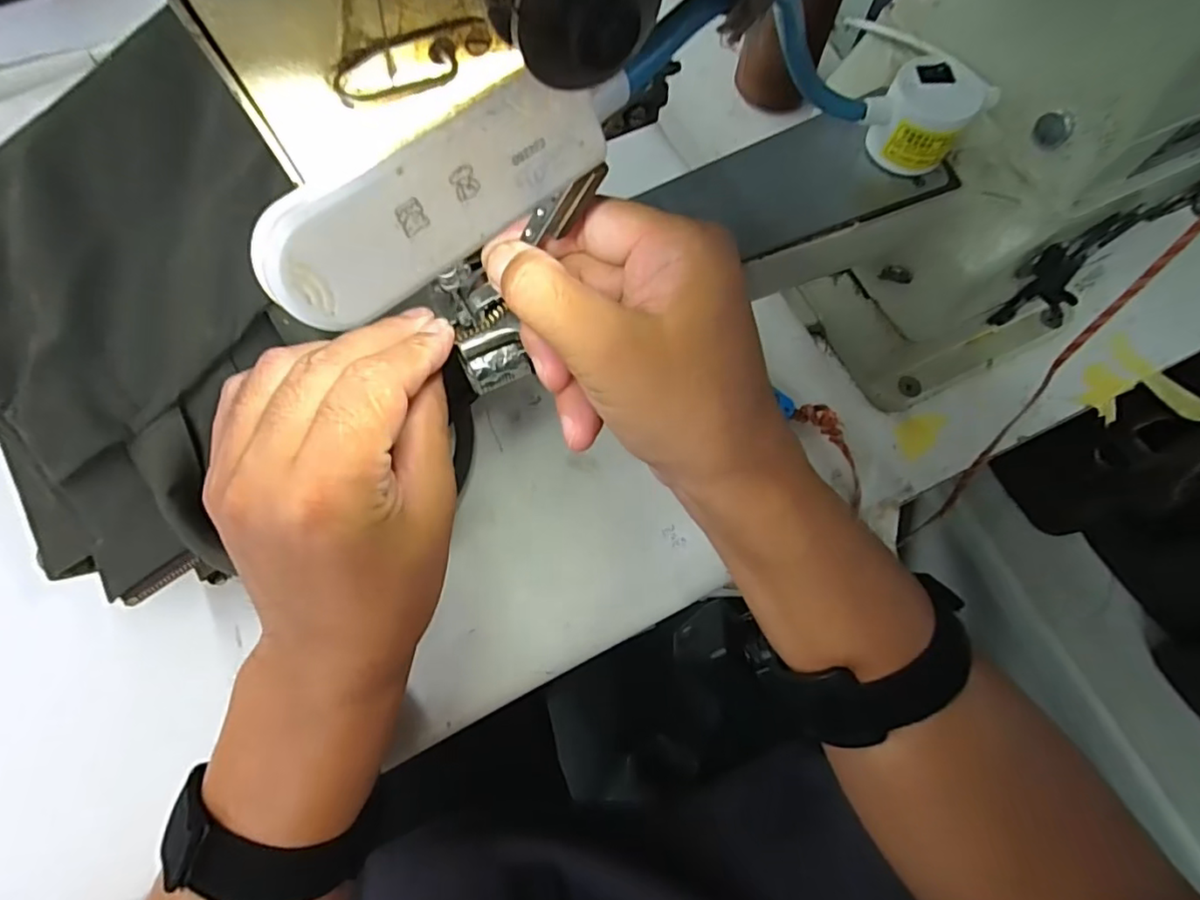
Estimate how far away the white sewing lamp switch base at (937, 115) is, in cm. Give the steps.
Edges: (961, 63), (876, 165)
Actual size ≈ 5.8 cm
Size in pixels = √((961 − 876)² + (165 − 63)²) = 133 px
Focal length ≈ 590 px
Depth = focal length × actual size / size in pixels = 590 × 5.8 / 133 = 25.7 cm
